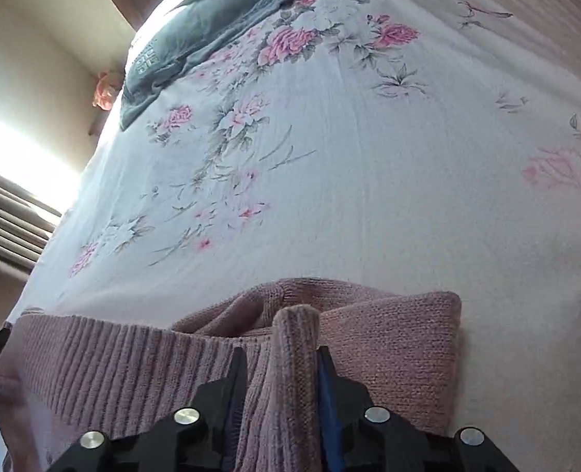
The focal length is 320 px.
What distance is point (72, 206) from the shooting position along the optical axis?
2.577ft

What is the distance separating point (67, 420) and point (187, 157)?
55.9cm

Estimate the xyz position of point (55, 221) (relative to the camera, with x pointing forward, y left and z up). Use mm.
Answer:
(1105, 1013, 98)

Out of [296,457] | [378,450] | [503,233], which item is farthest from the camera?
[503,233]

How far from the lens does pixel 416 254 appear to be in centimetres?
25.2

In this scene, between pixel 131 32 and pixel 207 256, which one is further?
pixel 131 32

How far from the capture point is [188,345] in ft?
0.532

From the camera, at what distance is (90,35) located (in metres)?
1.319

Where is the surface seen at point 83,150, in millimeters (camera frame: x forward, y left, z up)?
(1483, 1155, 521)

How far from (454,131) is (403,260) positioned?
0.194 metres

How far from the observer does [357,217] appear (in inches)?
12.61

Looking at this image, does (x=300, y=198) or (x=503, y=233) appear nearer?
(x=503, y=233)

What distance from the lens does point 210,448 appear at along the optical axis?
63 mm

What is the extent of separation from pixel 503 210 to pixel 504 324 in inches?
4.78

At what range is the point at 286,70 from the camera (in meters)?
0.591

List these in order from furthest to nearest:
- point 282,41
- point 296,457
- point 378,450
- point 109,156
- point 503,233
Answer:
point 109,156 → point 282,41 → point 503,233 → point 296,457 → point 378,450

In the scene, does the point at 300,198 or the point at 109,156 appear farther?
the point at 109,156

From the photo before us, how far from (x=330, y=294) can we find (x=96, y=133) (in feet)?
6.147

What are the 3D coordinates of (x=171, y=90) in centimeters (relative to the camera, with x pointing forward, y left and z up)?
(79.7, 32.9, 42.3)

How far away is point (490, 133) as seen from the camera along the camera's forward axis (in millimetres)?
298

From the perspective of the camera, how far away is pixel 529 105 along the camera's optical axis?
28.5cm

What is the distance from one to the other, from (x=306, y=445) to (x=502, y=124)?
0.377 metres

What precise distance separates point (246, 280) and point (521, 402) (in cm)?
27.7
